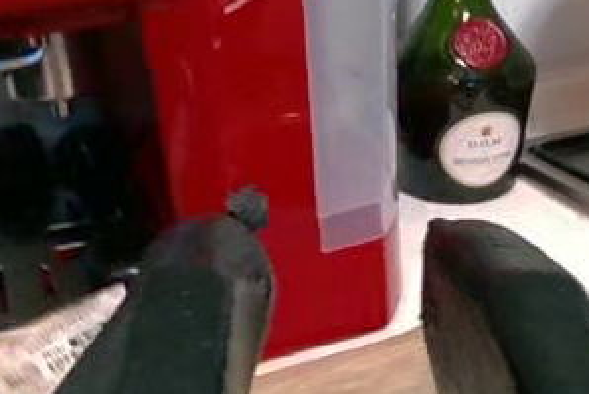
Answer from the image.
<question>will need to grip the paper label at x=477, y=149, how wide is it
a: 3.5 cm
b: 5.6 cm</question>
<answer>b</answer>
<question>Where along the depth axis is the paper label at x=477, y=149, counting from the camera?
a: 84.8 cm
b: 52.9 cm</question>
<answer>b</answer>
